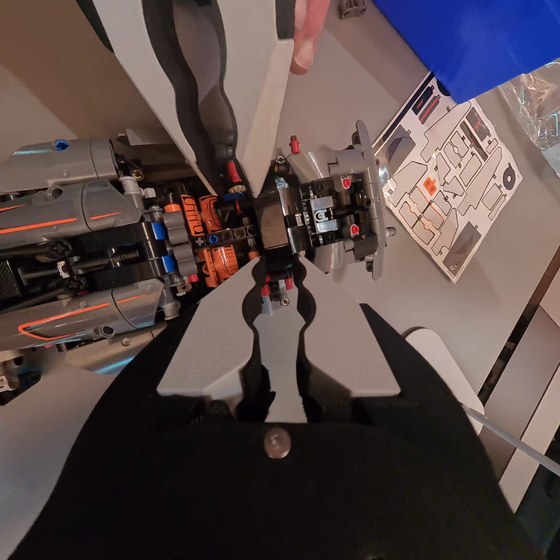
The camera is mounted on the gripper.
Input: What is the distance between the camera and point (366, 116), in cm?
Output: That's 20.1 cm.
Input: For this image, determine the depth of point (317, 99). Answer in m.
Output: It's about 0.187 m away.
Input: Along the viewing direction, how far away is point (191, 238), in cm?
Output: Its depth is about 13.5 cm.
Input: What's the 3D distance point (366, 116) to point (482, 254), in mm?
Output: ~192 mm
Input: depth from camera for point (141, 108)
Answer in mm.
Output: About 153 mm from the camera.
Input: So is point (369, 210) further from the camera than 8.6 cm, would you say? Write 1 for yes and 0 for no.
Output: 1
